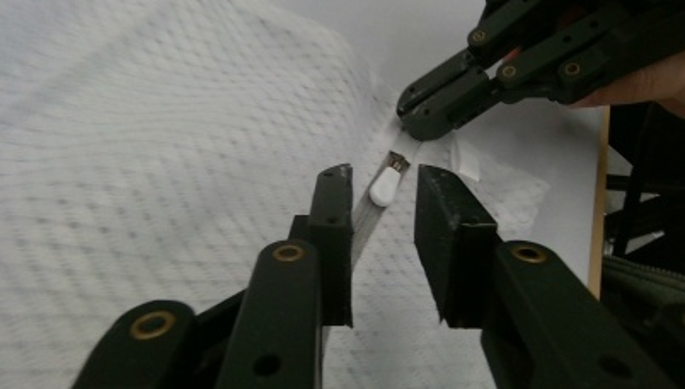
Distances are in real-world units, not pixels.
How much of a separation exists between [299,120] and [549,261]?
114mm

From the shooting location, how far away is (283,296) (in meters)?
0.060

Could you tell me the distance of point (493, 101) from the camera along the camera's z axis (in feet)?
0.505

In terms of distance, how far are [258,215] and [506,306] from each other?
0.091m

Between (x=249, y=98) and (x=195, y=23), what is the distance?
1.67 inches

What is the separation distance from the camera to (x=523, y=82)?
0.476 ft

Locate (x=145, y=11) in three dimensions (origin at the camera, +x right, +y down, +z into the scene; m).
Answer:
(-0.081, -0.076, 0.152)

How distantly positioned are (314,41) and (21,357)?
0.158 metres

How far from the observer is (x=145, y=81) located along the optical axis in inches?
5.50

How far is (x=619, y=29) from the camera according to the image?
0.128 meters

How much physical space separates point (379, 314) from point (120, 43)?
0.467ft

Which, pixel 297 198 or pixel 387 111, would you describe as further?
pixel 387 111

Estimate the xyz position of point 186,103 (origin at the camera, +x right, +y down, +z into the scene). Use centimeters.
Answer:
(-6.0, -3.5, 14.2)

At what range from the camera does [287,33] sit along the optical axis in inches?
6.88

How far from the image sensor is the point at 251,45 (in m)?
0.164

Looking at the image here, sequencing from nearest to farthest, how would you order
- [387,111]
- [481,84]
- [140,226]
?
[140,226]
[481,84]
[387,111]

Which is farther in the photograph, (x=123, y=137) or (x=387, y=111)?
(x=387, y=111)

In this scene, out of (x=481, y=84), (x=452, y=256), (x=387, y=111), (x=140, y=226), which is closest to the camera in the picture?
(x=452, y=256)

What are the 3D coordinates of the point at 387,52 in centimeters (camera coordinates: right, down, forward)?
(2.4, -7.6, 19.7)

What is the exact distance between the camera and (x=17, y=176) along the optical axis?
0.112 metres

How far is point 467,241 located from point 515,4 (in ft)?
0.416

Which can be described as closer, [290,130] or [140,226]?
[140,226]

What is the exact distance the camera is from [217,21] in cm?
16.2
